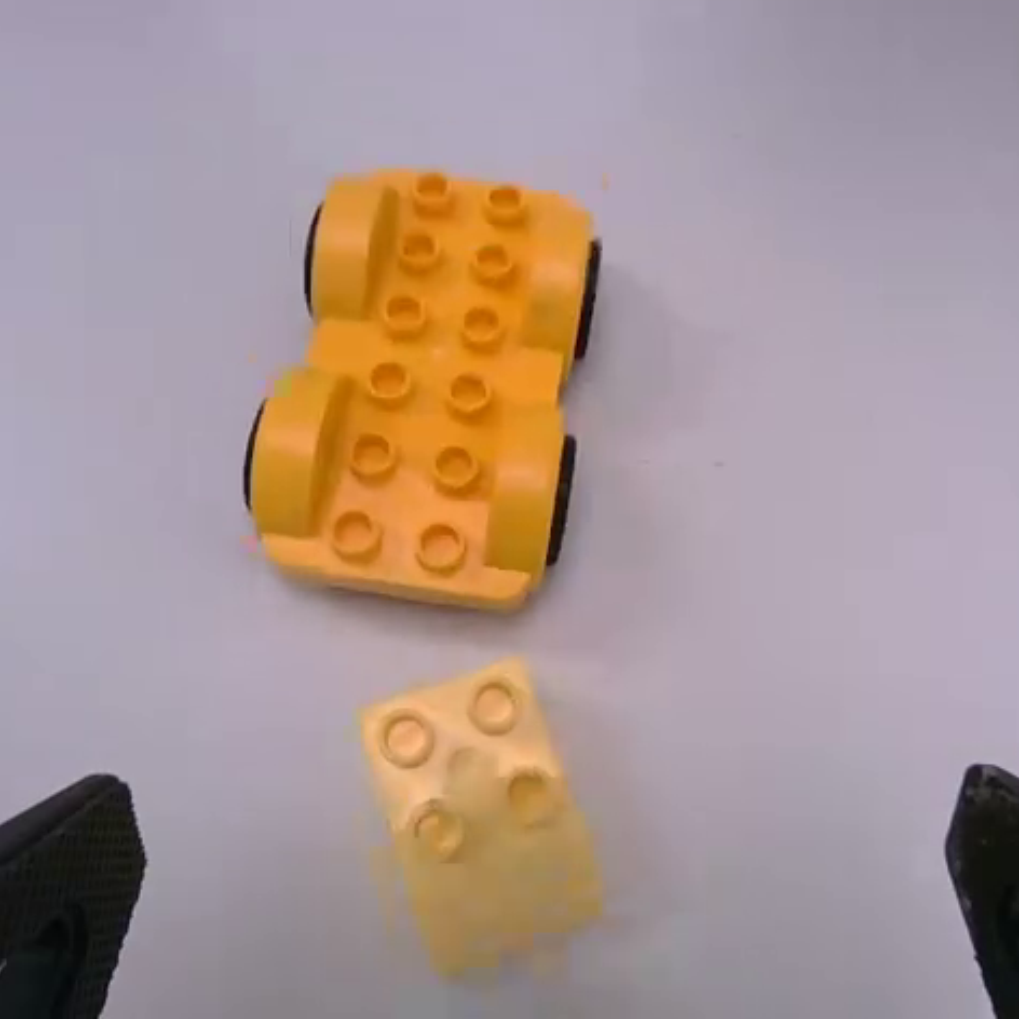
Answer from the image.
**Determine the length of the pale block at 476,817. Answer in millimetres. No need to be exact. Return JSON.**
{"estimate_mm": 52}

**The pale block at 476,817: how wide in millimetres? No need to be exact. Return JSON.**
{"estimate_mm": 32}

**Depth reading at the pale block at 476,817 in millimetres? No need to be exact. Return JSON.**
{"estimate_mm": 147}

